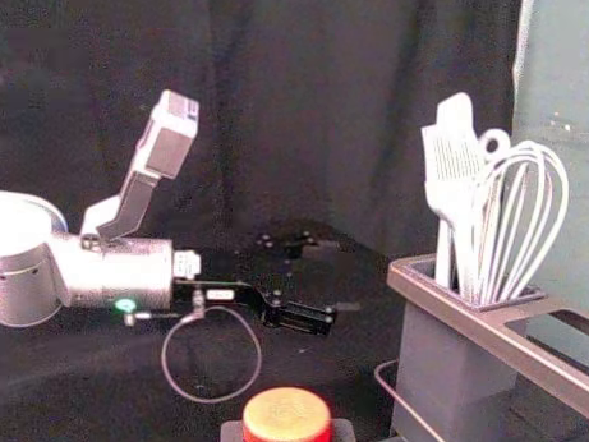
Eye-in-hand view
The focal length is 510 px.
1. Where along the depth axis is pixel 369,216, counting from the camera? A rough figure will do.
94 centimeters.
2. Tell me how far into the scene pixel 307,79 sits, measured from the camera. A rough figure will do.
82 centimeters.
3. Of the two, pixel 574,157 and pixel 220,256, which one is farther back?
Pixel 574,157.
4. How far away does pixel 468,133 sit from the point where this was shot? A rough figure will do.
29 centimeters.
